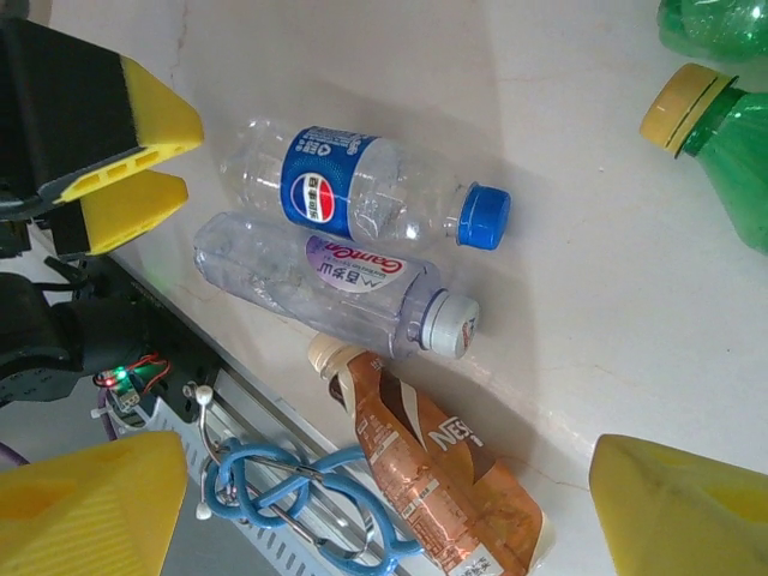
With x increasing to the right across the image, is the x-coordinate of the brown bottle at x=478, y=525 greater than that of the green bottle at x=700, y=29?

no

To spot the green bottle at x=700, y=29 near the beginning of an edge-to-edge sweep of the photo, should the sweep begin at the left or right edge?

right

